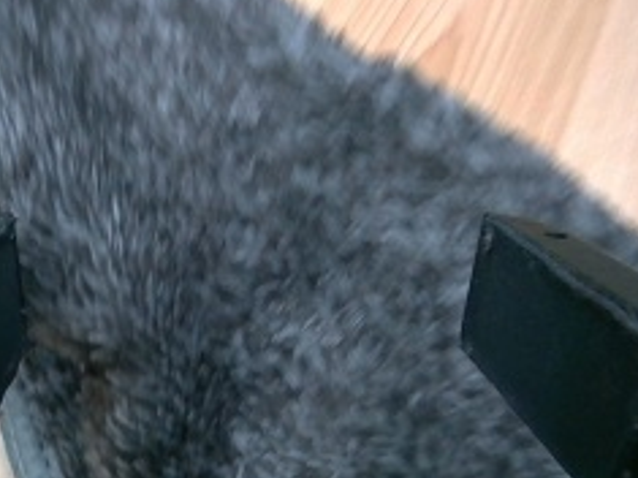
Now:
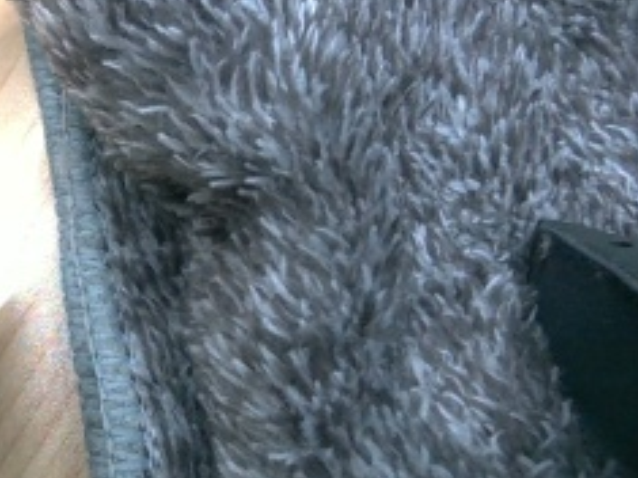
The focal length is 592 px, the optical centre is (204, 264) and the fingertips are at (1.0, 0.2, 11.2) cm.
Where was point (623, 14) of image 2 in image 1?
[369, 124]
